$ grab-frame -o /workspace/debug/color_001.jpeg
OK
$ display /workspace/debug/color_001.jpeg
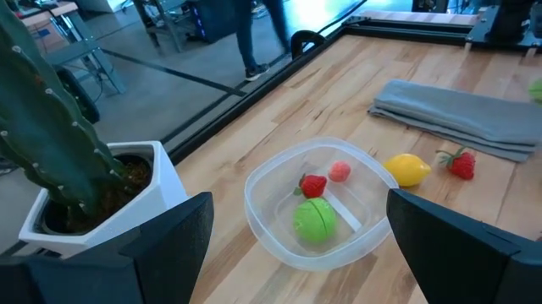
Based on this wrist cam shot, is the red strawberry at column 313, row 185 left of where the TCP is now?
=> No
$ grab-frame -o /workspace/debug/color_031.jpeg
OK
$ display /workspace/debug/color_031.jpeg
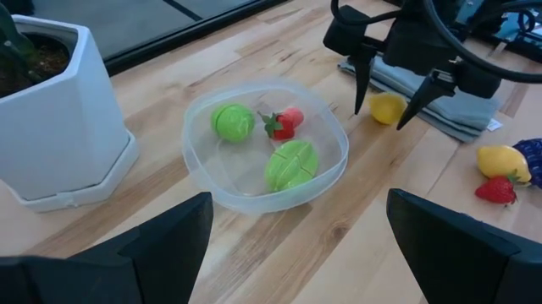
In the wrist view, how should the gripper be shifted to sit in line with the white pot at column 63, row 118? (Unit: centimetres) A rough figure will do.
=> left by 18, then up by 1
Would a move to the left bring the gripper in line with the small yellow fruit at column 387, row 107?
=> No
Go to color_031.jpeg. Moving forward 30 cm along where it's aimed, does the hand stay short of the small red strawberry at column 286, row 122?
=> No
